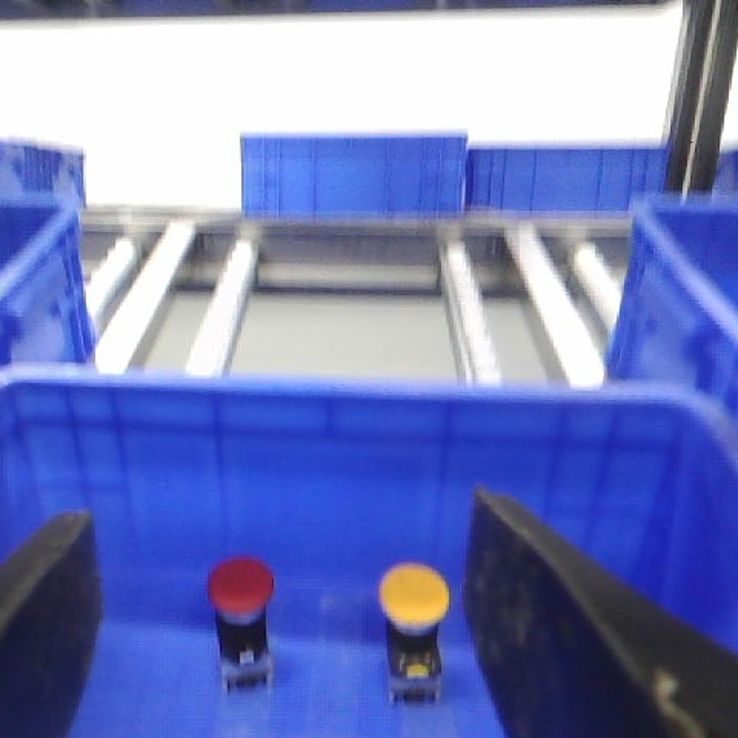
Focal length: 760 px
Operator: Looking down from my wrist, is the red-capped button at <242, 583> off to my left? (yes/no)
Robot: Yes
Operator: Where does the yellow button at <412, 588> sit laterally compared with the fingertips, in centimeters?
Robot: 7.7 right
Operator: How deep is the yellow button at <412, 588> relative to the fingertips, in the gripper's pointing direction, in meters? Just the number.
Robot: 0.252
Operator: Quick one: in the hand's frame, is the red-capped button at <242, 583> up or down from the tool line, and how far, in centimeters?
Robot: 20.4 down
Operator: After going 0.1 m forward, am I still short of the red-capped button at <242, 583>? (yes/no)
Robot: Yes
